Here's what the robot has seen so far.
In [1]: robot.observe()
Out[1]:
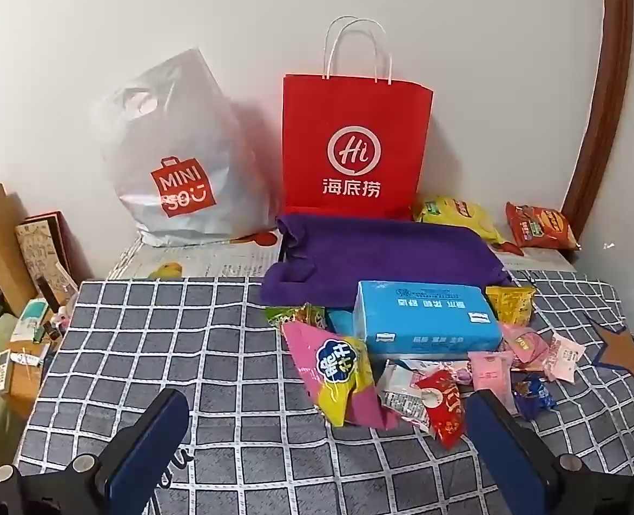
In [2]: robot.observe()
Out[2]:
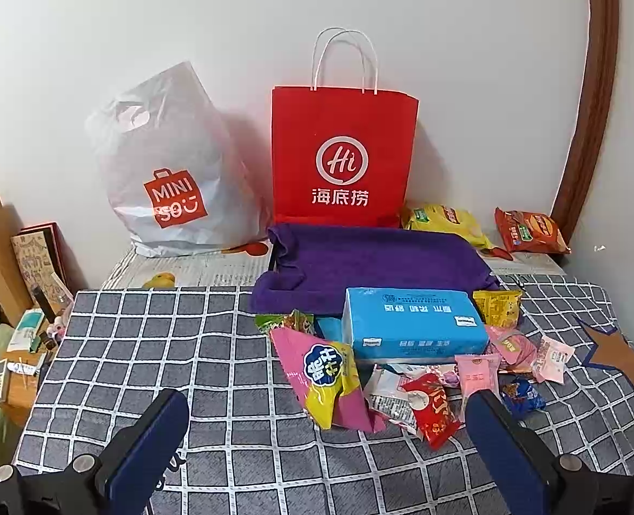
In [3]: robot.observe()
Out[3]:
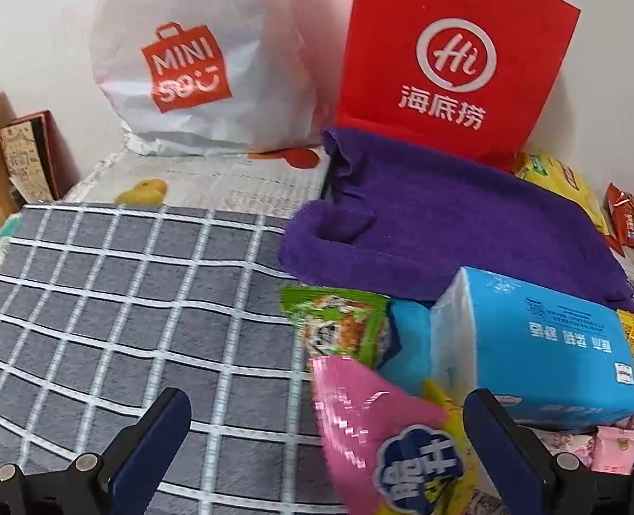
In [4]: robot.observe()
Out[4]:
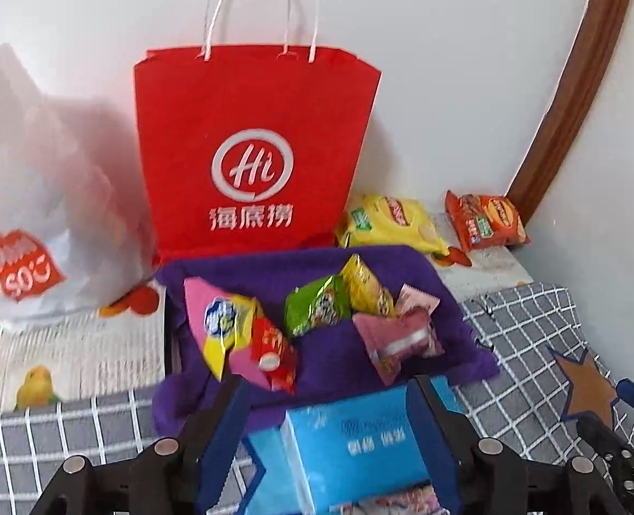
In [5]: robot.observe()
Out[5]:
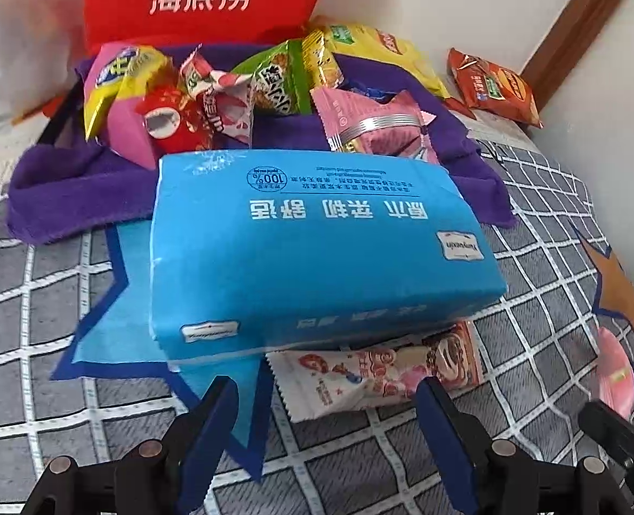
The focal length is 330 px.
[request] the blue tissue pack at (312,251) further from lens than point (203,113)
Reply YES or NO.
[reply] NO
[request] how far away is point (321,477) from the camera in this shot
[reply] ~12.2 centimetres
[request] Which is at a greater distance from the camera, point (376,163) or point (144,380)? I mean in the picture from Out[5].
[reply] point (376,163)
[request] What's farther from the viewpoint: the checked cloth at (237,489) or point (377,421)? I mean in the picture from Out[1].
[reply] point (377,421)
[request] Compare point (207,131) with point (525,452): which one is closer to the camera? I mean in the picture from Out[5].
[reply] point (525,452)
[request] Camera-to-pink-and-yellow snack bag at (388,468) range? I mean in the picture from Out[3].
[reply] ~10.4 centimetres
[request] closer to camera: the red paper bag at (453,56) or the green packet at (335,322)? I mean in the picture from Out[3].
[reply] the green packet
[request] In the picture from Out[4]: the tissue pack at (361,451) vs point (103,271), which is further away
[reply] point (103,271)
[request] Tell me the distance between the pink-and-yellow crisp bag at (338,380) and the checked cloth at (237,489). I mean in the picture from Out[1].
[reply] ~12.8 centimetres
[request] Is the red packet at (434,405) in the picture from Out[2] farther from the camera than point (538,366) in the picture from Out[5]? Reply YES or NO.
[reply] YES
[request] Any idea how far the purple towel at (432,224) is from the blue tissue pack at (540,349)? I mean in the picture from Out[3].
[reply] ~17.4 centimetres
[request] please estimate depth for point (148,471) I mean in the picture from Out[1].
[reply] ~6.6 centimetres
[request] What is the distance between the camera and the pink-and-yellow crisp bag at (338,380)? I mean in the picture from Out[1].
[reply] ~26.1 centimetres
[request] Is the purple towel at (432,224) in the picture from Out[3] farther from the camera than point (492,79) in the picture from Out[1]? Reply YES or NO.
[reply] NO
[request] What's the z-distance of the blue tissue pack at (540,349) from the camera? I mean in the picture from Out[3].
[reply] ~14.8 centimetres
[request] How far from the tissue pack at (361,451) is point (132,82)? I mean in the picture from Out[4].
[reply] ~43.6 centimetres
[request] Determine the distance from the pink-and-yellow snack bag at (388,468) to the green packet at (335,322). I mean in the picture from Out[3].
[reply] ~7.7 centimetres
